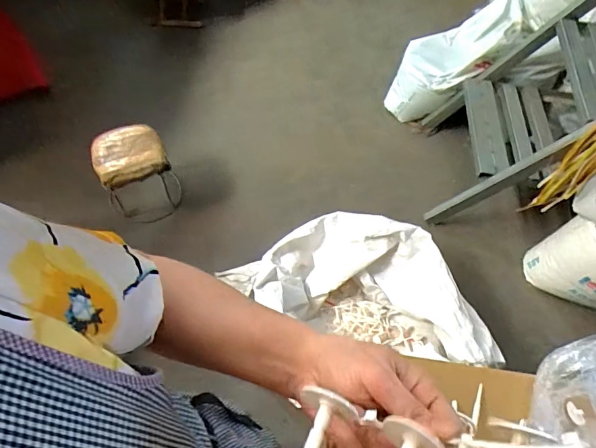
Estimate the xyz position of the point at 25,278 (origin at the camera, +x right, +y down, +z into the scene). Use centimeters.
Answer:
(-15.0, 3.0, 23.5)

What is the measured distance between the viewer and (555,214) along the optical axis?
4.451 feet

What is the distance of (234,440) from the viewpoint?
0.484 meters

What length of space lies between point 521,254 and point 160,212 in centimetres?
132.3

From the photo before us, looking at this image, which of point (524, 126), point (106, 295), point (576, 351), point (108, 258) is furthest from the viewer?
point (524, 126)

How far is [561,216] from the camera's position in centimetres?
135.7

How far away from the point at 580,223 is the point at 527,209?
15.2 centimetres

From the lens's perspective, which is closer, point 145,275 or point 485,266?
point 145,275

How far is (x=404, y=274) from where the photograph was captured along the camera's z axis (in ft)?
4.486

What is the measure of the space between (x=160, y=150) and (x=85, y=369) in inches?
49.73

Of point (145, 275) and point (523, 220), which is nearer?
point (145, 275)

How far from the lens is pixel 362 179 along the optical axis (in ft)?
5.569

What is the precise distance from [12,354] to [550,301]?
5.476 feet

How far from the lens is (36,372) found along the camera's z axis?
0.219m

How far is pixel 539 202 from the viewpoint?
1.322 m

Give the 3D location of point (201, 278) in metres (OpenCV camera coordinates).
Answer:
(-0.090, 0.051, 0.396)

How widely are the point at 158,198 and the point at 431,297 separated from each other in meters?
0.995

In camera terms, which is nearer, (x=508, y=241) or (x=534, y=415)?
(x=534, y=415)

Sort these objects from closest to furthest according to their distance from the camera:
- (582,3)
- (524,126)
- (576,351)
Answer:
(576,351)
(582,3)
(524,126)

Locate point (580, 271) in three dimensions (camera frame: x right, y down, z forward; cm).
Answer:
(85.3, 14.3, 128.0)

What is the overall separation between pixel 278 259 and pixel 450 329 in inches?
21.54

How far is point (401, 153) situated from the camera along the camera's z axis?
1.725 m

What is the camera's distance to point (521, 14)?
1556 millimetres
